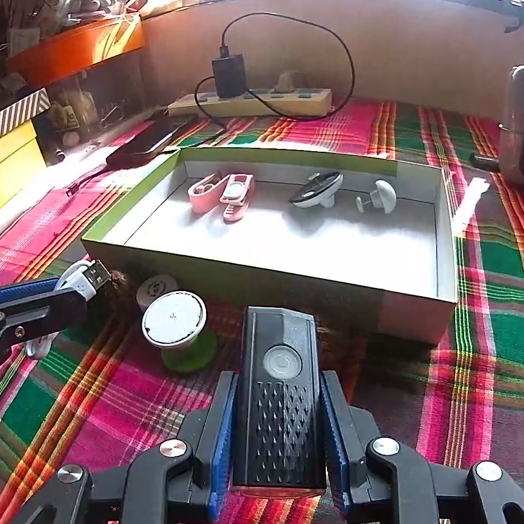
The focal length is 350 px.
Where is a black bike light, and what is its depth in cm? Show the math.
Pixel: (280, 396)
Edge pixels: (236, 401), (320, 402)
Span in the image = √((320 - 236)² + (402 - 401)²) = 84 px
True span ≈ 2.5 cm
Distance = focal length · true span / span in the image = 350 · 2.5 / 84 = 10.4 cm
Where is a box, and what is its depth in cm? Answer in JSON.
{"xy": [266, 279], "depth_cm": 18.2}
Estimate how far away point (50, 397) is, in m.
0.173
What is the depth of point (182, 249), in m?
0.249
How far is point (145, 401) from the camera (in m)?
0.169
